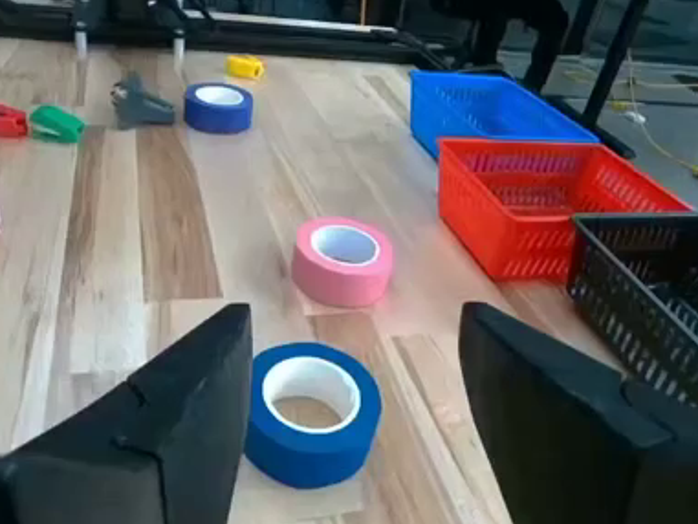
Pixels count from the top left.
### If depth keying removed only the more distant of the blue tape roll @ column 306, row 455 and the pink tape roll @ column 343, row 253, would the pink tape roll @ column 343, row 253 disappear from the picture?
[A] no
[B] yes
[B] yes

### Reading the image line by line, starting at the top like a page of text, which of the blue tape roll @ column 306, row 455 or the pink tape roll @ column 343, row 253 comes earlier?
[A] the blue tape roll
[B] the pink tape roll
[B] the pink tape roll

